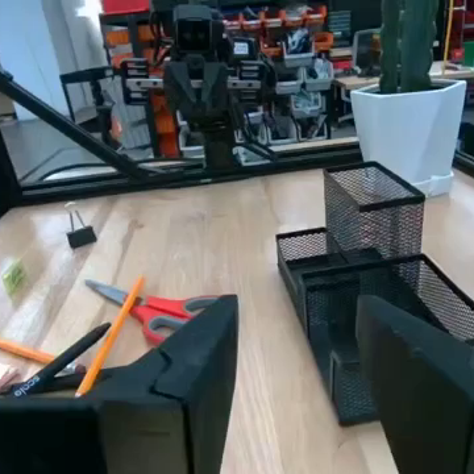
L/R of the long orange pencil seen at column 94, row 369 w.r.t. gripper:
left
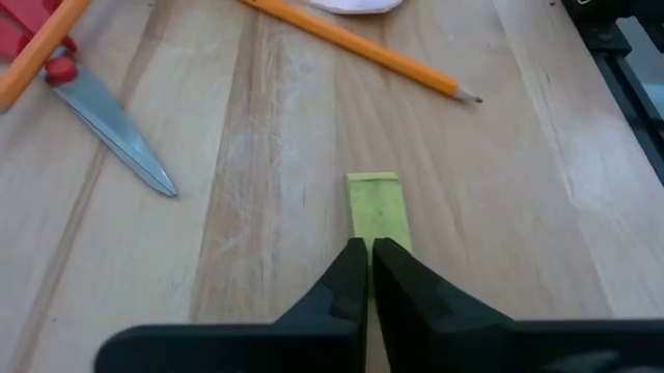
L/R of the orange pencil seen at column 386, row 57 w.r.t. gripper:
right
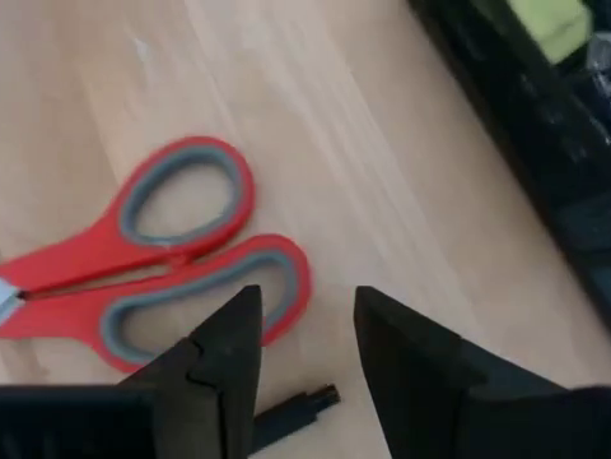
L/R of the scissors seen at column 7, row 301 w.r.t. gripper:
left
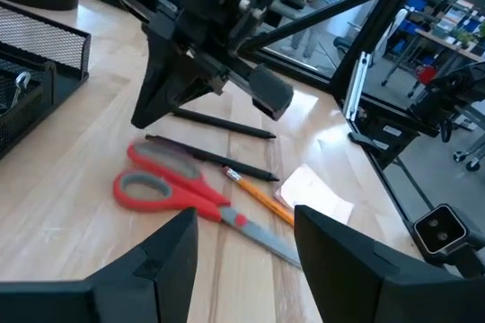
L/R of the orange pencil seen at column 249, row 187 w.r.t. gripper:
right
